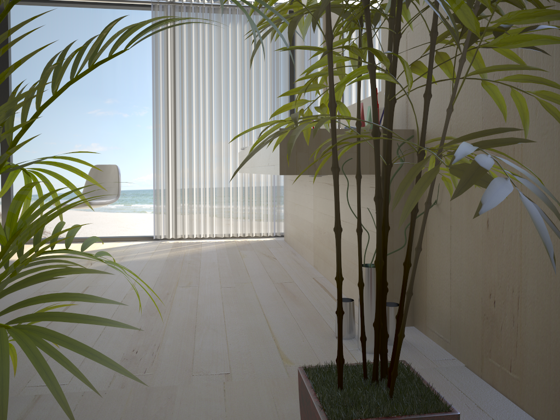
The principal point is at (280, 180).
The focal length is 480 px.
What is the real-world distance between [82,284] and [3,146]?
210 centimetres

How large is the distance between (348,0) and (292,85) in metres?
3.86

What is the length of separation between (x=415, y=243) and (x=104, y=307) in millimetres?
1402

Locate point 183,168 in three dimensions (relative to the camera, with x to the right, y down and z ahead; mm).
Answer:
(-835, -111, 4189)

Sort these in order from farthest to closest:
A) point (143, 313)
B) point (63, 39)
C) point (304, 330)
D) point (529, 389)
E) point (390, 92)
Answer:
1. point (63, 39)
2. point (143, 313)
3. point (304, 330)
4. point (529, 389)
5. point (390, 92)

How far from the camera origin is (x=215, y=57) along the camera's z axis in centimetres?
426

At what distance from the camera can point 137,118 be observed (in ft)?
46.5

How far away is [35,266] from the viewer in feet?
10.3

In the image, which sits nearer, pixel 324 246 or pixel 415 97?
pixel 415 97

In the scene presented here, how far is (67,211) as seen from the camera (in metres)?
13.6

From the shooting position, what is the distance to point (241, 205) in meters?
4.31

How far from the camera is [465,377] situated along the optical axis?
1.44m

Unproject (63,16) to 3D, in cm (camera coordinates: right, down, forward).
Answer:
(-605, -458, 1351)

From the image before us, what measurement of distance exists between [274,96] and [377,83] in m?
2.12

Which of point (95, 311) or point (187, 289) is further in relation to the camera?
point (187, 289)

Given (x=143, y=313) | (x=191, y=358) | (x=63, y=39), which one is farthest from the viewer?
(x=63, y=39)

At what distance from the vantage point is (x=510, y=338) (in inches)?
51.0

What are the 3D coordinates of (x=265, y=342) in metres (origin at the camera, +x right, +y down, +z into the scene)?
(-0.05, 0.58, 1.73)

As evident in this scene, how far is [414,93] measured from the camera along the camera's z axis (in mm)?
1881

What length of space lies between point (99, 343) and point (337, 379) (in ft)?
4.04

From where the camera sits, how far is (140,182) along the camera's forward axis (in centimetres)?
1422

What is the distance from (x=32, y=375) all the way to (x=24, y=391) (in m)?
0.11

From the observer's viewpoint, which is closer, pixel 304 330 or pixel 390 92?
pixel 390 92
